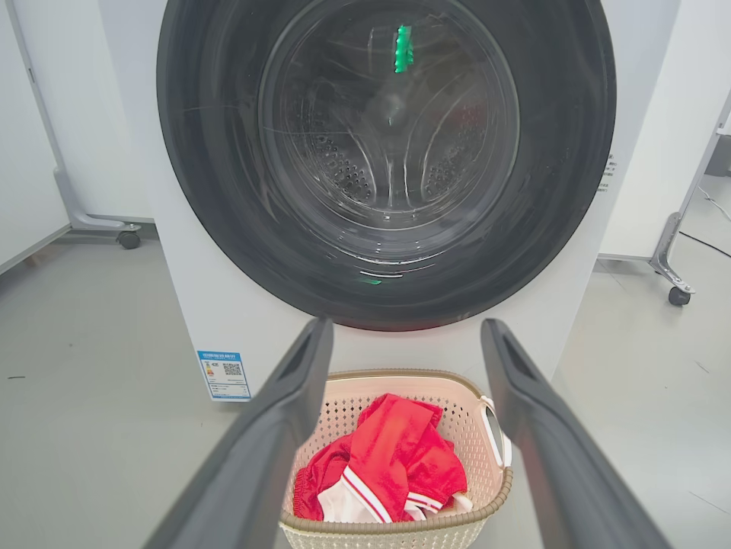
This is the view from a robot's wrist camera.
Operator: Based on this photo, what's the distance between the steel drum at pixel x=387, y=146 and pixel x=547, y=149 in cm?
Robot: Approx. 19.5 cm.
Operator: How much depth separates the steel drum at pixel x=387, y=146 from pixel x=613, y=291 in cm?
Robot: Approx. 57.9 cm.
Operator: Looking at this photo, what's the depth of pixel x=441, y=19 in cm?
Robot: Approx. 39.7 cm.
Operator: Which of pixel x=105, y=137 and pixel x=547, y=149 is at the front, depth-wise?
Robot: Pixel x=547, y=149.
Operator: Estimate the distance that separates pixel x=14, y=197 and pixel x=105, y=137. [cm]
Robot: Approx. 24.1 cm.
Operator: Measure how far pixel x=260, y=181 and pixel x=441, y=19 are from each other. [cm]
Robot: Approx. 27.5 cm.
